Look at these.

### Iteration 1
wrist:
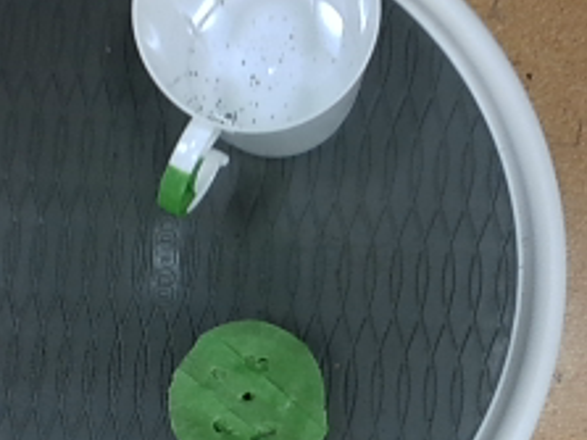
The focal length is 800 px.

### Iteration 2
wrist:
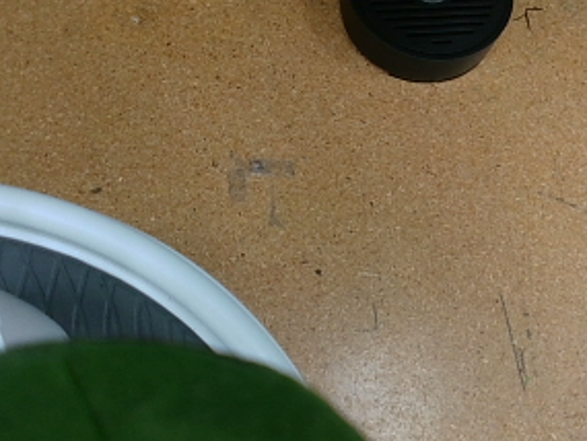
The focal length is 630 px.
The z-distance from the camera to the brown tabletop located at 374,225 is 41.3 centimeters.
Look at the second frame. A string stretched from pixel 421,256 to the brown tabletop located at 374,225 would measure 3.7 centimeters.
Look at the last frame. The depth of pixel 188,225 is 40.1 centimeters.
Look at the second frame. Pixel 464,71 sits 44.6 centimeters from the camera.
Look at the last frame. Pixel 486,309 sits 40.3 centimeters from the camera.
